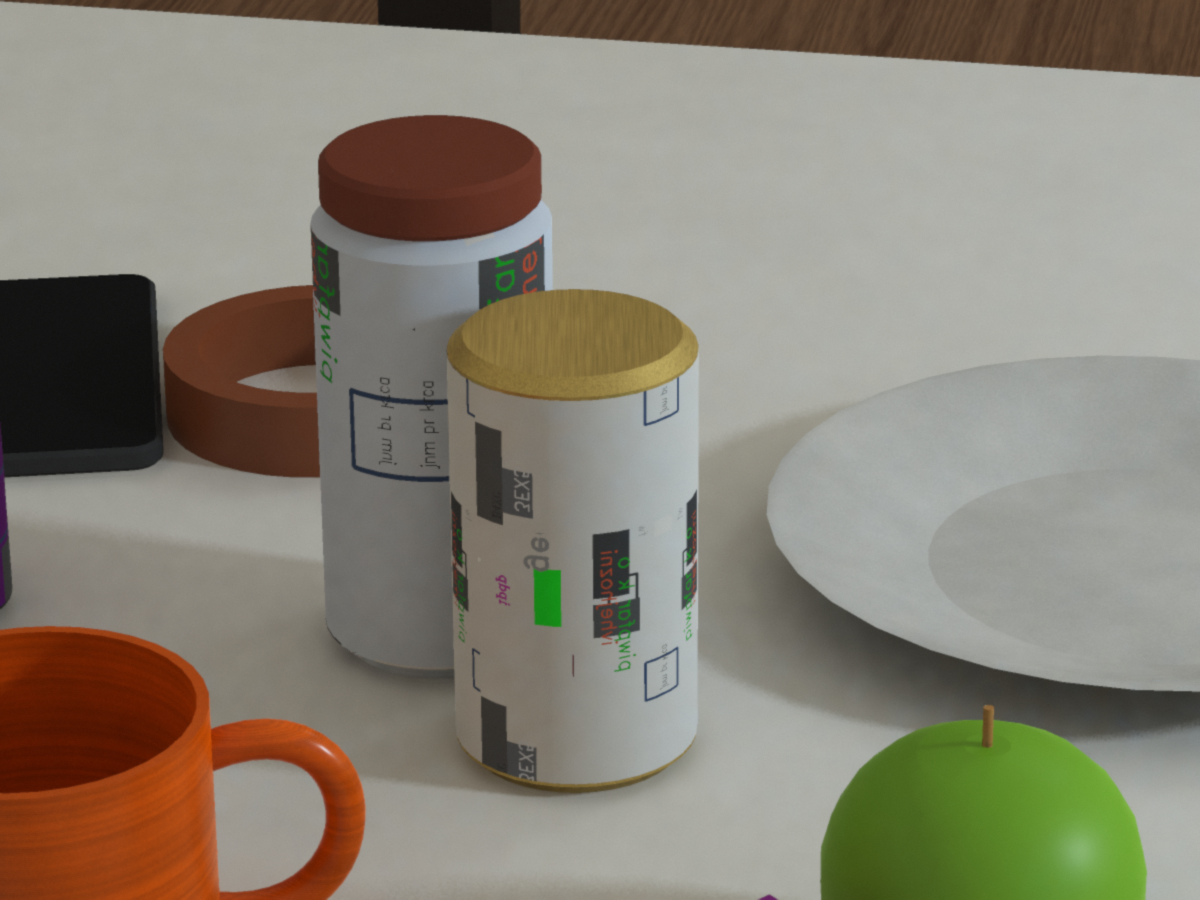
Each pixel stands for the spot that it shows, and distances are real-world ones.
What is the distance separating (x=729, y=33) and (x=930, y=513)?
226.5cm

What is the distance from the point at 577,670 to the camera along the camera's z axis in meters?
1.087

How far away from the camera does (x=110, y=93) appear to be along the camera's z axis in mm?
1605

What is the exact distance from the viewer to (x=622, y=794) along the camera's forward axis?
3.630 feet

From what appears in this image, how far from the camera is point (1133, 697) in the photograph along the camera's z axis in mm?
1154

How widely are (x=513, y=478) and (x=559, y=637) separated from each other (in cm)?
4.6

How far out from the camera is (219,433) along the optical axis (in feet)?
4.236

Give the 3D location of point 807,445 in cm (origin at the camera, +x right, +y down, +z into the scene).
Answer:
(6.3, -0.1, 125.7)

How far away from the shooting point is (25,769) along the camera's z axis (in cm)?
103.5

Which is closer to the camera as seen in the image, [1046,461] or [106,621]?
[106,621]

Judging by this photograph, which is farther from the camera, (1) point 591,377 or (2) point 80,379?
(2) point 80,379

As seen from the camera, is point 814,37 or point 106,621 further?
point 814,37

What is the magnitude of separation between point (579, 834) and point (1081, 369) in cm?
30.1

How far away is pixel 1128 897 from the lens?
0.975 metres

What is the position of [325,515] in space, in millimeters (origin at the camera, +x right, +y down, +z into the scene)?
(-77, 18, 1164)

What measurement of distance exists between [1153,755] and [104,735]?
0.952 ft

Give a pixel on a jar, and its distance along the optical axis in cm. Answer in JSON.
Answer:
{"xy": [381, 353], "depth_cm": 112.1}

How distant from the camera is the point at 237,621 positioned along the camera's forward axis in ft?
3.935
